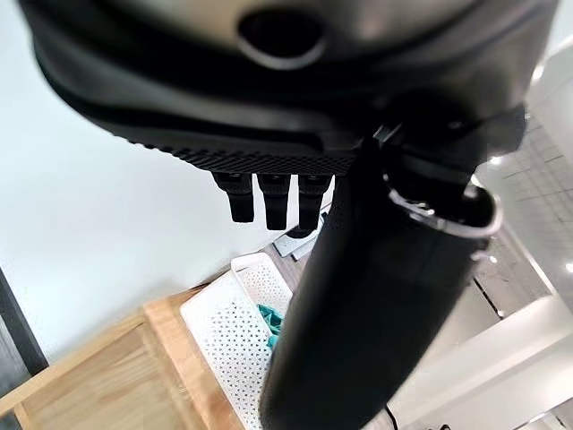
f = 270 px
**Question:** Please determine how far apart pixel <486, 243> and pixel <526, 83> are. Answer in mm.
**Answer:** 35 millimeters

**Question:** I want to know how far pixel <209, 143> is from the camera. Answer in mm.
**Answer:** 70 millimeters

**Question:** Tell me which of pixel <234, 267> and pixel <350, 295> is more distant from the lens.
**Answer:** pixel <234, 267>

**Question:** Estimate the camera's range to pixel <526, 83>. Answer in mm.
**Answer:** 57 millimeters

